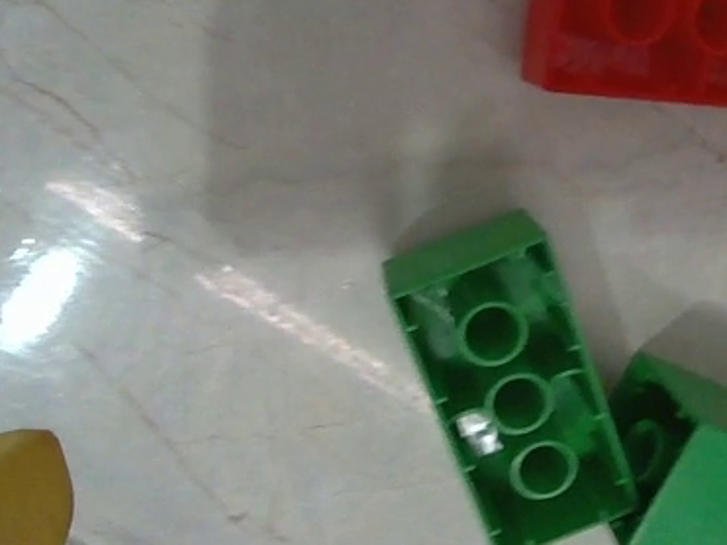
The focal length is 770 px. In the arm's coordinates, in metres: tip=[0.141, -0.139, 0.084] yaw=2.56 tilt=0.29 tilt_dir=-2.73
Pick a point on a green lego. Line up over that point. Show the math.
Green lego: at (479, 298)
Going straight down, the gripper lands at: (366, 276)
Offset right in the image: about 0.020 m
Offset up in the image: about 0.001 m
Image right, in the arm's axes = (cos(yaw), sin(yaw)) = (cos(2.56), sin(2.56)) = (-0.836, 0.549)
Image up, in the arm's axes = (-sin(yaw), cos(yaw)) = (-0.549, -0.836)
Move = offset right * image right + offset up * image up = 0.020 * (-0.836, 0.549) + 0.001 * (-0.549, -0.836) = (-0.017, 0.010) m
Goal = tip + move = (0.141, -0.139) + (-0.017, 0.010) = (0.124, -0.129) m
Distance to move = sqrt((-0.017)^2 + 0.010^2) = 0.01972 m
Lined up already (within 0.02 m)? 0.01972 < 0.02, so yes
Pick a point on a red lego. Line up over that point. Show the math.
Red lego: at (657, 8)
Going straight down, the gripper lands at: (366, 276)
Offset right in the image: about 0.050 m
Offset up in the image: about 0.053 m
Image right, in the arm's axes = (cos(yaw), sin(yaw)) = (cos(2.56), sin(2.56)) = (-0.836, 0.549)
Image up, in the arm's axes = (-sin(yaw), cos(yaw)) = (-0.549, -0.836)
Move = offset right * image right + offset up * image up = 0.050 * (-0.836, 0.549) + 0.053 * (-0.549, -0.836) = (-0.071, -0.017) m
Goal = tip + move = (0.141, -0.139) + (-0.071, -0.017) = (0.070, -0.156) m
Distance to move = sqrt((-0.071)^2 + (-0.017)^2) = 0.073 m
Lined up already (within 0.02 m)? 0.073 >= 0.02, so no
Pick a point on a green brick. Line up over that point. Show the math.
Green brick: at (706, 445)
Going straight down, the gripper lands at: (366, 276)
Offset right in the image: about 0.061 m
Offset up in the image: about -0.027 m
Image right, in the arm's axes = (cos(yaw), sin(yaw)) = (cos(2.56), sin(2.56)) = (-0.836, 0.549)
Image up, in the arm's axes = (-sin(yaw), cos(yaw)) = (-0.549, -0.836)
Move = offset right * image right + offset up * image up = 0.061 * (-0.836, 0.549) + (-0.027) * (-0.549, -0.836) = (-0.036, 0.056) m
Goal = tip + move = (0.141, -0.139) + (-0.036, 0.056) = (0.105, -0.083) m
Distance to move = sqrt((-0.036)^2 + 0.056^2) = 0.067 m
Lined up already (within 0.02 m)? 0.067 >= 0.02, so no
